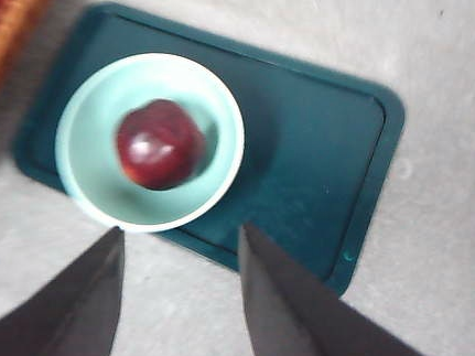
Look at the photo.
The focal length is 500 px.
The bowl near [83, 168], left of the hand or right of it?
left
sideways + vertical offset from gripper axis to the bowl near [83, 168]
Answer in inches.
2.6 left; 3.1 down
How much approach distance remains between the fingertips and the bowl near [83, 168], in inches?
7.7
